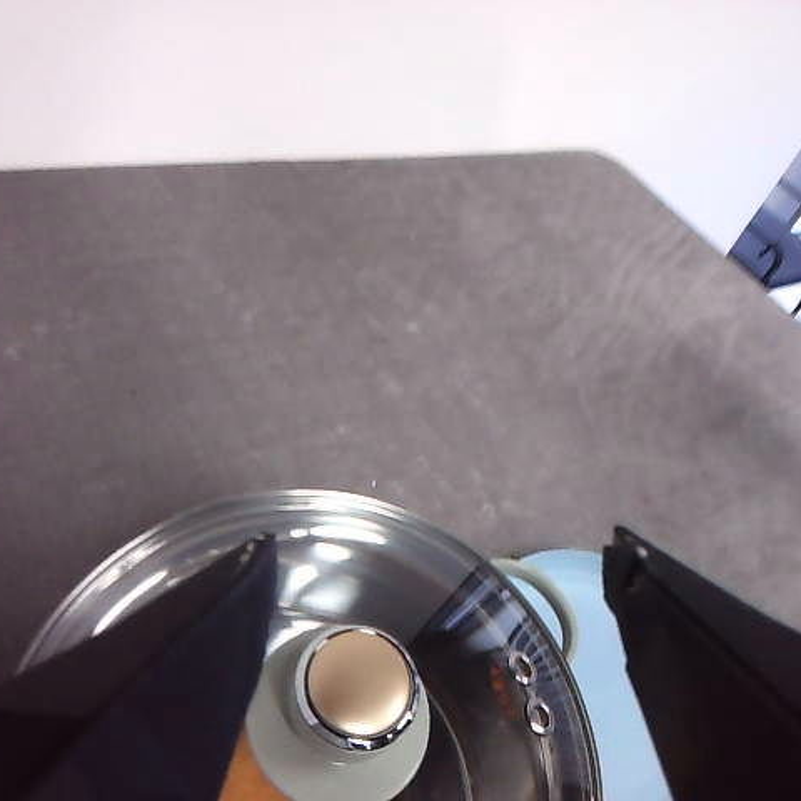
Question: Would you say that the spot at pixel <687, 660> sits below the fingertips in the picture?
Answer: Yes.

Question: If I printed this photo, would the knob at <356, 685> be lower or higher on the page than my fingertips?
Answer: In the photo, the knob at <356, 685> appears lower than the fingertips.

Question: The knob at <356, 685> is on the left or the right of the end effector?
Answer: Left, as far as I can tell.

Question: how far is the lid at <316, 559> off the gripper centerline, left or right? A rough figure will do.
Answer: Best guess: 6 cm left.

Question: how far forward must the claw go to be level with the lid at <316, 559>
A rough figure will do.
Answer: Close to 21 cm.

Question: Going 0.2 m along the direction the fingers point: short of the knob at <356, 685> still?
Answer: No.

